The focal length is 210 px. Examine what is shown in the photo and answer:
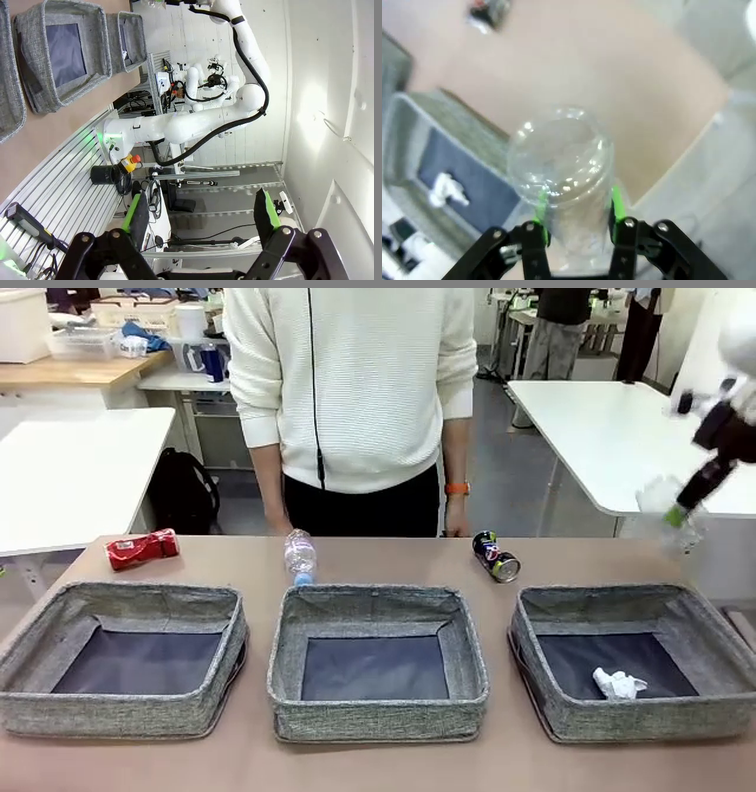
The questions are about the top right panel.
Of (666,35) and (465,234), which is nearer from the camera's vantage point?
(666,35)

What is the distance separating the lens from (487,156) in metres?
0.241

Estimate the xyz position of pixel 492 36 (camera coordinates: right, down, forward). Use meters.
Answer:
(-0.115, -0.166, 0.284)

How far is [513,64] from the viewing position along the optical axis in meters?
0.287

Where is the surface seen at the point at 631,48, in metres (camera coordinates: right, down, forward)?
(0.085, -0.128, 0.257)

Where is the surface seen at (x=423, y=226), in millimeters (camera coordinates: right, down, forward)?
(-262, 147, 307)

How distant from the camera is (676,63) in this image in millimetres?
250

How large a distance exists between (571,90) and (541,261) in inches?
9.30

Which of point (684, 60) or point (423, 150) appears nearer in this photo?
point (684, 60)

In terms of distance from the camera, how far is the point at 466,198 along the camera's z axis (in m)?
0.344

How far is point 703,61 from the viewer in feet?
0.796

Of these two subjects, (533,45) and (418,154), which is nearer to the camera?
(533,45)

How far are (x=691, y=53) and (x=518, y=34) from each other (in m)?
0.249

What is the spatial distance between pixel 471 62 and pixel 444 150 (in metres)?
0.158

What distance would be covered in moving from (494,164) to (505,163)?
1.7 centimetres

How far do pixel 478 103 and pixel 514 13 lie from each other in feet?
0.489

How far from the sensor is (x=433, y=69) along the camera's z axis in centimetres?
31.1

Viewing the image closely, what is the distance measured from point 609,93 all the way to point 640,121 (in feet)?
0.180

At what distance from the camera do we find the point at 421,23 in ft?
0.976

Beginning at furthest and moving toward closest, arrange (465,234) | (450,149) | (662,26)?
(465,234), (450,149), (662,26)

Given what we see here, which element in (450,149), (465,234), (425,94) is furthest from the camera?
(465,234)

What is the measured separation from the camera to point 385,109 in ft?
0.987

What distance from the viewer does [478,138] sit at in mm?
260
